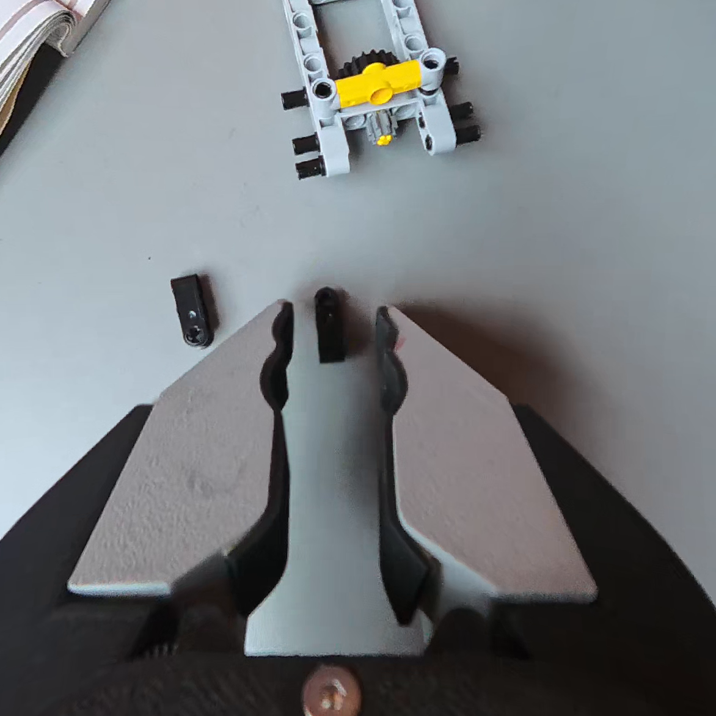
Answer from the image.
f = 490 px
Q1. Depth check: which is nearer the camera, the small black connector located at (x=330, y=326) or pixel (x=492, y=644)? Answer in a sentence.
A1. I'd say pixel (x=492, y=644).

Q2. What's the range from the camera to pixel (x=710, y=528)? I need it in centimeters. Tell me briefly.
A2. About 16.3 cm.

Q3. What distance separates pixel (x=265, y=84) from the camera? I need it in centimeters. Tell me briefly.
A3. About 16.3 cm from the camera.

Q4. From where this photo was taken, how far away is pixel (x=8, y=296)? I need it in centimeters. Tell me briefly.
A4. Looks like 15.2 cm.

Q5. I need to know if pixel (x=107, y=517) is closer than 5 cm to the camera.
A5. no

Q6. Distance of pixel (x=348, y=444) from the lens? I need it in centimeters. Tell me briefly.
A6. Roughly 15.7 cm from the viewpoint.

